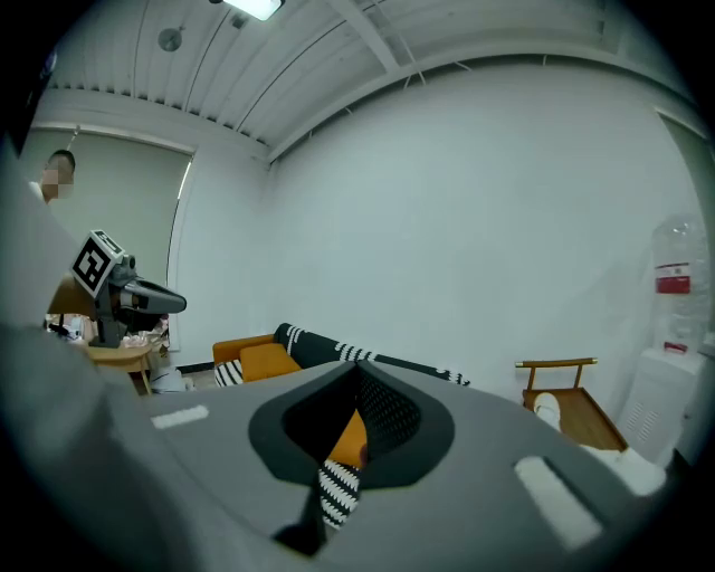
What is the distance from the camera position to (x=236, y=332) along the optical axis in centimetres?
170.4

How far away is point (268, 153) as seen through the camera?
1789 mm

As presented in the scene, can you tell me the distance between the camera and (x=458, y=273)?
2.435ft

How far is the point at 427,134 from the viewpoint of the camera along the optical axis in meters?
0.819

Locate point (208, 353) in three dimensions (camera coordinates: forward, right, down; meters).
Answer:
(1.421, -1.678, 0.815)

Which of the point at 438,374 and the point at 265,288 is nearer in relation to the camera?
the point at 438,374

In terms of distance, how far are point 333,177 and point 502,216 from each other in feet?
4.021

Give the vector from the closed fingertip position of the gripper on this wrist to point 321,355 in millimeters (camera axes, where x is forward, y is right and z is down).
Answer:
(1021, -264, 484)

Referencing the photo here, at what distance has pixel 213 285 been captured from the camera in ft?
4.971

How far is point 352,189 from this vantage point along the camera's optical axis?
1.144 meters

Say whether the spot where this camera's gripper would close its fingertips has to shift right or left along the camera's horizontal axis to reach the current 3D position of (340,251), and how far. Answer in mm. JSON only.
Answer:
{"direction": "left", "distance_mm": 128}

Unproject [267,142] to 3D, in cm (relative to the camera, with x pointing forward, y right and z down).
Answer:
(168.7, -120.3, -181.4)

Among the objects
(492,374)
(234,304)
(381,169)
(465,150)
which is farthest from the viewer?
(234,304)

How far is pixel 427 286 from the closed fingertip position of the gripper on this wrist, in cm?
80.5

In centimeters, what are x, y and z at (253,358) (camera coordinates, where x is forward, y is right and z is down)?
(103.8, -76.5, 56.0)

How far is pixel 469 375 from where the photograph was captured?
2.200ft

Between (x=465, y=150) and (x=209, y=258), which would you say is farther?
(x=209, y=258)

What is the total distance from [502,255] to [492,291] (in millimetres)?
169

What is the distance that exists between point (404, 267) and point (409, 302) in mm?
190

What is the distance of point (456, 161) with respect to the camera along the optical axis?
28.88 inches

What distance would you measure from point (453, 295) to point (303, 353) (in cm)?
112.3

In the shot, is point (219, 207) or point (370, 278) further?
point (219, 207)

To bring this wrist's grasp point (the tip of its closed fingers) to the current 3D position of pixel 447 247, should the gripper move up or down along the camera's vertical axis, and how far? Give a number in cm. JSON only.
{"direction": "up", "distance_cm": 21.7}

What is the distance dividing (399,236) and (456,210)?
1.093 ft

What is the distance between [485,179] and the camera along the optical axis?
65.4 centimetres

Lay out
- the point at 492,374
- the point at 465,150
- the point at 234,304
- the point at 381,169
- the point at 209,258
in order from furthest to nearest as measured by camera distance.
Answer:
the point at 234,304 → the point at 209,258 → the point at 381,169 → the point at 465,150 → the point at 492,374

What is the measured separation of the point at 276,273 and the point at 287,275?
0.217 meters
